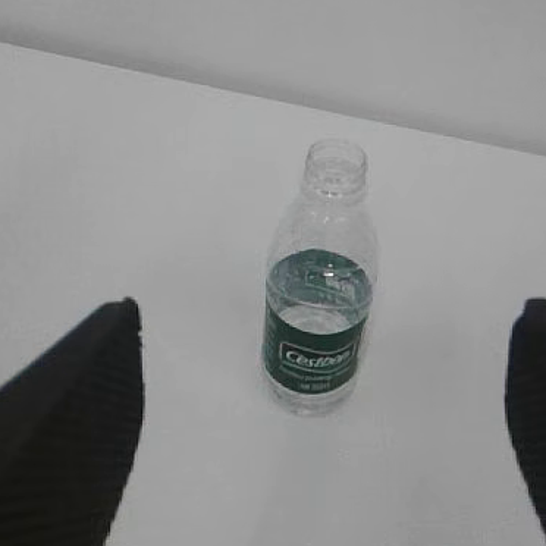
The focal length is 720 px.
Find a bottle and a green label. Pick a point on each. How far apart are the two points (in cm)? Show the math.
Bottle: pixel (323, 250), depth ≈ 35.8 cm
Green label: pixel (307, 363), depth ≈ 39.3 cm
Gap in the image plane ≈ 6.6 cm
Depth gap = 39.3 - 35.8 = 3.5 cm
Straight-line distance = sqrt(gap in the image plane^2 + depth gap^2) = sqrt(6.6^2 + 3.5^2) = 7.5 cm
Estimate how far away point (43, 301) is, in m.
0.491
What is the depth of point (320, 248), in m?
0.357
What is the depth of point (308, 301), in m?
0.368
